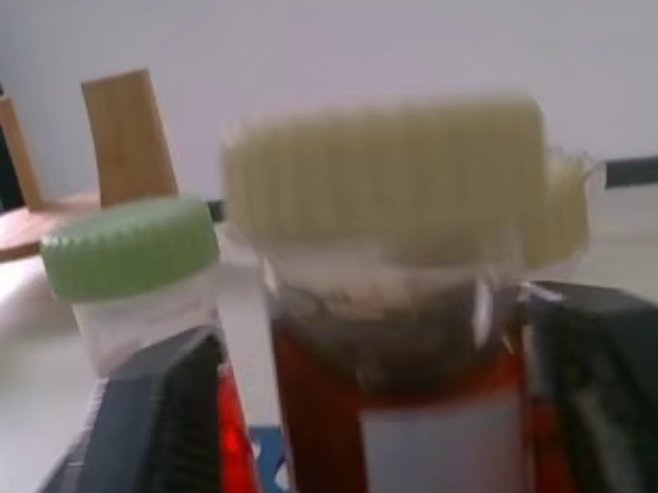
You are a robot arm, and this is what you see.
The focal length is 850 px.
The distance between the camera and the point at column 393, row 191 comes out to 8.2cm.
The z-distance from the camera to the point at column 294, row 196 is 8.4cm.
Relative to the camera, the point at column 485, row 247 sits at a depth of 8.5cm.
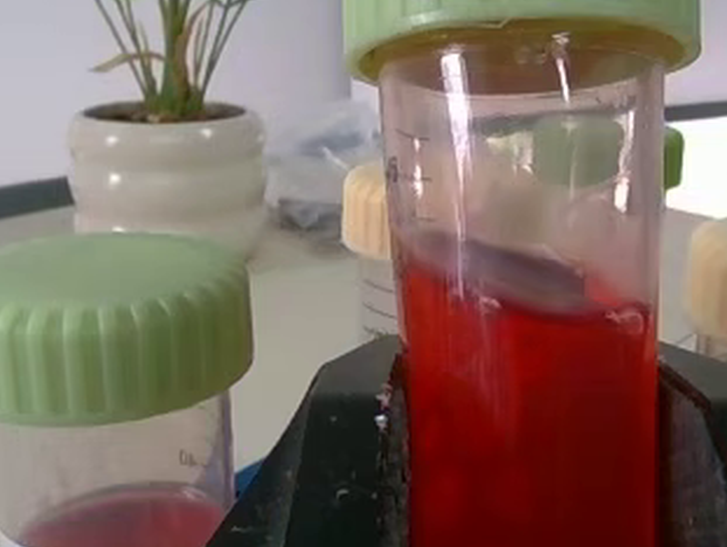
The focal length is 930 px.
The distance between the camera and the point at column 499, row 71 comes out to 7.8cm.
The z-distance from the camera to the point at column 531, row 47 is 7.6cm.
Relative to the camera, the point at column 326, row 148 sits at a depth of 60.6cm.
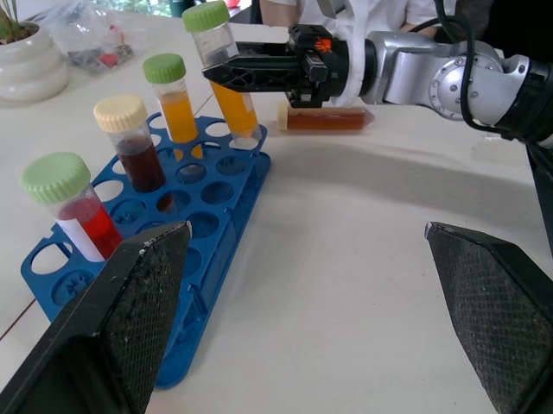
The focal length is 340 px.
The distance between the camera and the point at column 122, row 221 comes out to 28.5cm.
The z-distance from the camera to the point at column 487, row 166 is 37.1cm.
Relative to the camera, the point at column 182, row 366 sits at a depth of 22.9cm.
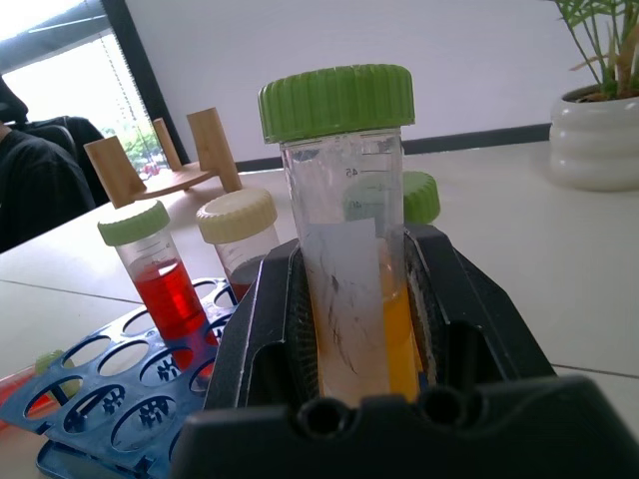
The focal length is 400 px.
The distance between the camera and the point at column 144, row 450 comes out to 15.2cm.
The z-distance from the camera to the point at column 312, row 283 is 9.1cm.
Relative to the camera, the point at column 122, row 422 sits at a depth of 17.0cm.
